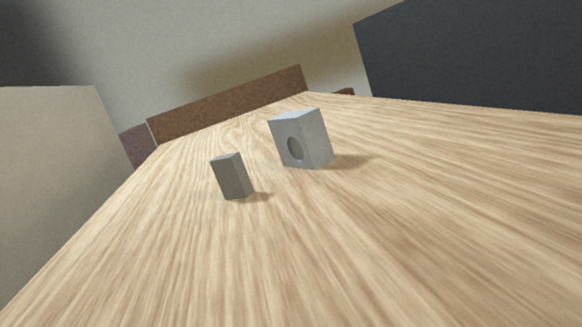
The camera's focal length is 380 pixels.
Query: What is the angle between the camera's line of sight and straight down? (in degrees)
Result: Approx. 75°.
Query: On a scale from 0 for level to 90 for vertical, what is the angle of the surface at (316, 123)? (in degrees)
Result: Approx. 90°.
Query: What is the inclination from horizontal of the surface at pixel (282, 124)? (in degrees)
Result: Approx. 90°.
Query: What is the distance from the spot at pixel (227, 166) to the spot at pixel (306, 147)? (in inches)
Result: Approx. 4.0 inches.
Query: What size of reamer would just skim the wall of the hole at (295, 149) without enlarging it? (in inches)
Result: Approx. 1.4 inches.
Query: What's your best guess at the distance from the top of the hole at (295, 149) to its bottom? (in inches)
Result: Approx. 0.2 inches.
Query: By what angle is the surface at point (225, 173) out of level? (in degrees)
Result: Approx. 90°.
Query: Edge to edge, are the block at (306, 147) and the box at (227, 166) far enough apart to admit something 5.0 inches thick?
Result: No.
